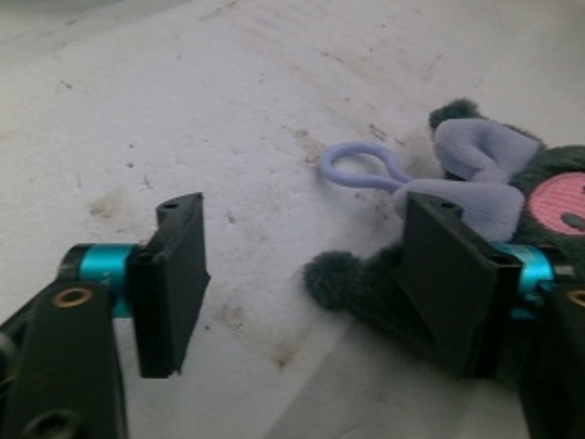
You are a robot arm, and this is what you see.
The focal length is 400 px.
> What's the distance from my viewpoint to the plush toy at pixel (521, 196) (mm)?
107 mm
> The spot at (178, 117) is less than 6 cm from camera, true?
No
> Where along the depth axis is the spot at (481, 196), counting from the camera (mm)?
106 mm
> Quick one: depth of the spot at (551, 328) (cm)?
6.7 cm
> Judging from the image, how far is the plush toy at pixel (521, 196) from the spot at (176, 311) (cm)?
9.2 cm
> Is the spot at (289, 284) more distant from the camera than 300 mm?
No
